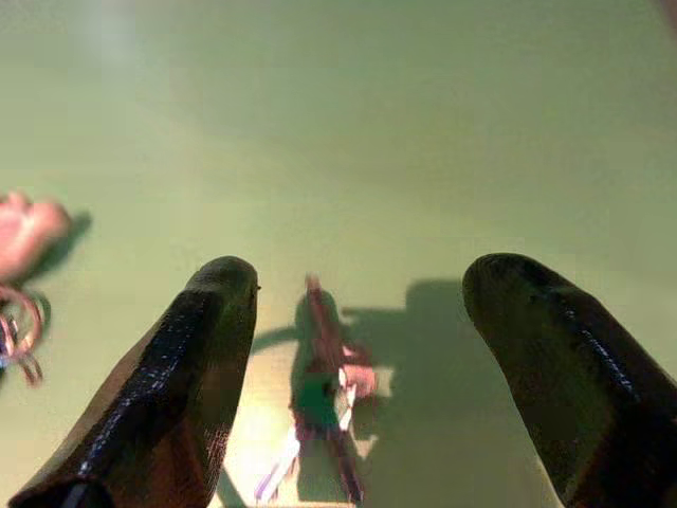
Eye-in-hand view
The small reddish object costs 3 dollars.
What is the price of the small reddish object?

It costs 3 dollars.

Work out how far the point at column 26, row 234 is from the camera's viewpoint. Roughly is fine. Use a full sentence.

The depth of the point at column 26, row 234 is 6 in.

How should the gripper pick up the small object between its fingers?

Close the fingers slowly and gently around its middle so it isn't crushed or knocked away.

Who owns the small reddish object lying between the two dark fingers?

The photo can't tell.

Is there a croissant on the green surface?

No, there isn't.

